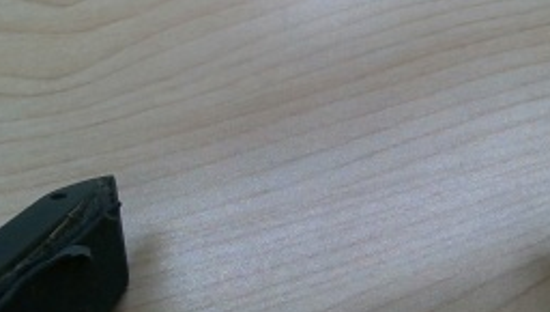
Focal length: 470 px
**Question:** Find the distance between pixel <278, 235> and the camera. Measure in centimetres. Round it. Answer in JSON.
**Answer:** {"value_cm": 10}

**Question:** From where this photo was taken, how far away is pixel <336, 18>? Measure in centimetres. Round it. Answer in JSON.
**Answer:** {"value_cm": 13}

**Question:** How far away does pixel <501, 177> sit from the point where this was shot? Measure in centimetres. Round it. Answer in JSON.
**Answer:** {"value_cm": 10}

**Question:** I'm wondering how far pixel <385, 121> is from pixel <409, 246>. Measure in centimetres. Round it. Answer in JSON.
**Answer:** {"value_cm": 3}

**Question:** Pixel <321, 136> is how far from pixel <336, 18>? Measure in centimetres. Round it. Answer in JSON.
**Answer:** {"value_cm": 4}

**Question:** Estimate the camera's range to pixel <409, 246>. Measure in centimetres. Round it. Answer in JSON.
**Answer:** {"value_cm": 10}

